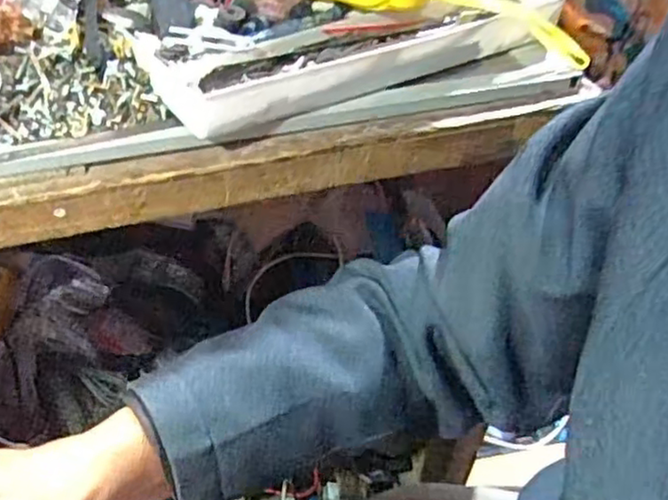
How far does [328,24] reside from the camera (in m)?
0.444

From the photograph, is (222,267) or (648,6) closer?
(222,267)

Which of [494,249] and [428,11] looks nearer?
[494,249]

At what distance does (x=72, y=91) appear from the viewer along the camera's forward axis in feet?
1.333

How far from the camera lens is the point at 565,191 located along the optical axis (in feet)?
1.024

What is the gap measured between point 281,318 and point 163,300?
0.375m

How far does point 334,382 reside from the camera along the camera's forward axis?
0.369 metres

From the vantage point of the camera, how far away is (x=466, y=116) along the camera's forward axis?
0.438 m

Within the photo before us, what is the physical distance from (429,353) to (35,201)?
9.25 inches

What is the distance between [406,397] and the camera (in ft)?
1.269

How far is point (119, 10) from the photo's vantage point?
45.1 cm

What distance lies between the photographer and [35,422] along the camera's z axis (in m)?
0.657

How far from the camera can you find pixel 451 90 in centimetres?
44.2

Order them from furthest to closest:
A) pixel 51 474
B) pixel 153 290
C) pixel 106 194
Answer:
1. pixel 153 290
2. pixel 106 194
3. pixel 51 474

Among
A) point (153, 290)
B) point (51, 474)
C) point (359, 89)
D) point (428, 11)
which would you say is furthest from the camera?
point (153, 290)

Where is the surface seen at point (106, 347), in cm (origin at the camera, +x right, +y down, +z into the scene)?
(-23.6, 10.2, 68.1)

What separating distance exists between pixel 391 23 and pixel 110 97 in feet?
0.626

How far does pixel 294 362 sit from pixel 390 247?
38.6cm

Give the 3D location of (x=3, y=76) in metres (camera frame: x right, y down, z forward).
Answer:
(-0.203, -0.107, 0.397)

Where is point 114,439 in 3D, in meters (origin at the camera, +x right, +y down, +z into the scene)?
(-0.106, 0.092, 0.318)

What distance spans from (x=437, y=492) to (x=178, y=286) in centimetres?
32.9

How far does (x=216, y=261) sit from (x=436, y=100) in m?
0.360

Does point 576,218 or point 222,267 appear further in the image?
point 222,267
